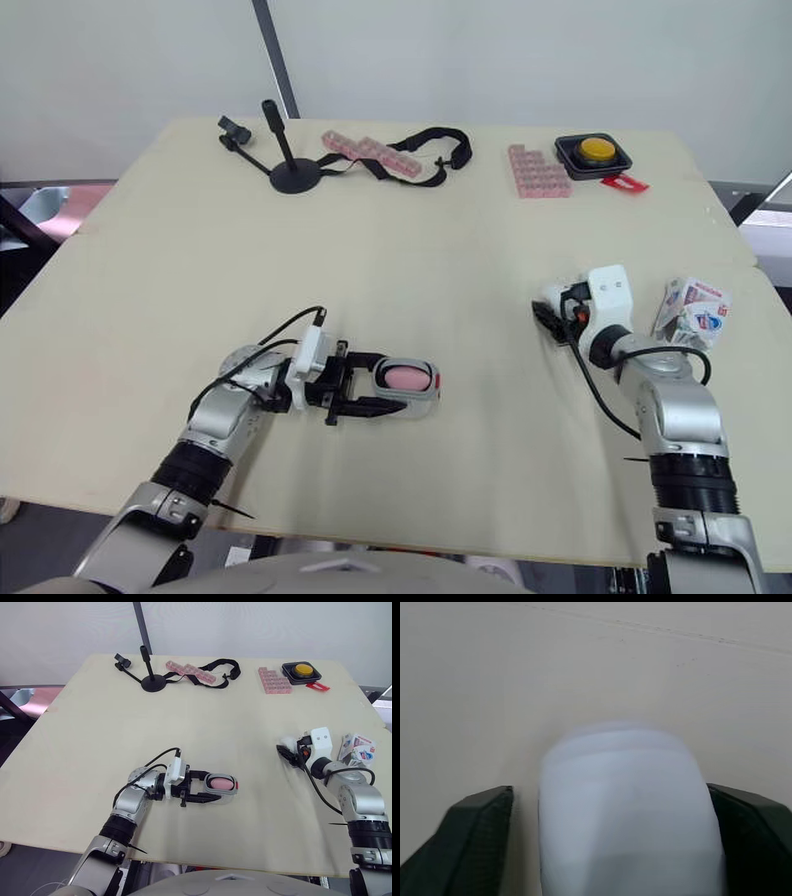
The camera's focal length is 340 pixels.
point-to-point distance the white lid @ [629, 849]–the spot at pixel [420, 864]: 0.040 meters
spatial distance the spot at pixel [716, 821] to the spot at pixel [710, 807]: 0.004 meters
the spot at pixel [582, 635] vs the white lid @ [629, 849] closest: The white lid @ [629, 849]
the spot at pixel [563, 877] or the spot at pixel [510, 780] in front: The spot at pixel [563, 877]
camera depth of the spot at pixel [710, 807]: 0.081 meters
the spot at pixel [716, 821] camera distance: 0.081 meters
